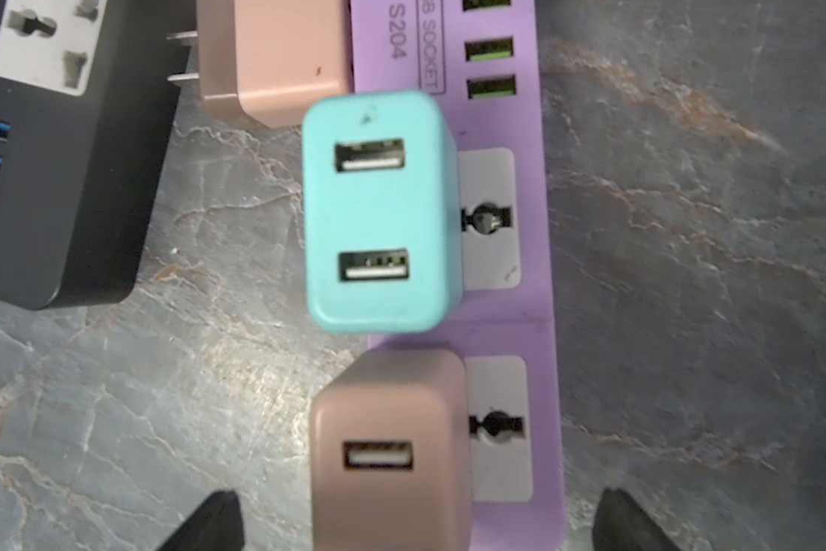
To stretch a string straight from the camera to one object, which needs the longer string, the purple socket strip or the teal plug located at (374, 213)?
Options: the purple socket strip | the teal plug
the purple socket strip

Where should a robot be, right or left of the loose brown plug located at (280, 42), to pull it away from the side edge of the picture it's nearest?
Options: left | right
right

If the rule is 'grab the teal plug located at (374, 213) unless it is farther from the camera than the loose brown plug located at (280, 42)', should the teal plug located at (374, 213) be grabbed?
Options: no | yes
yes

